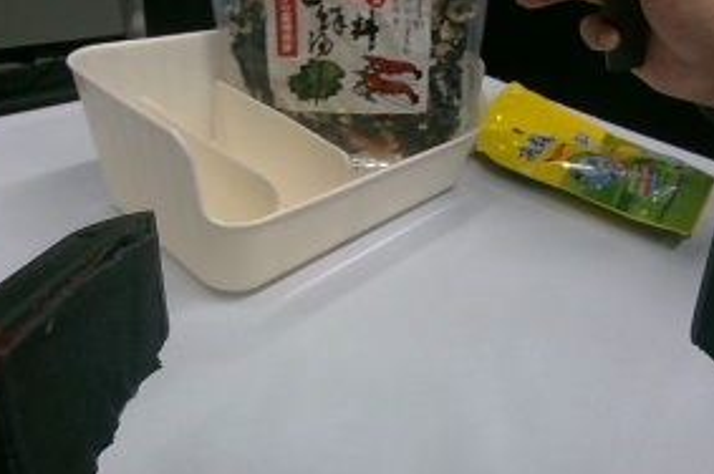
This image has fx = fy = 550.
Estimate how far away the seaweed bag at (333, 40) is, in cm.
34.8
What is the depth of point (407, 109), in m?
0.36
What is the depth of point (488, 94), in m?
0.60
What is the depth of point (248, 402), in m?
0.23
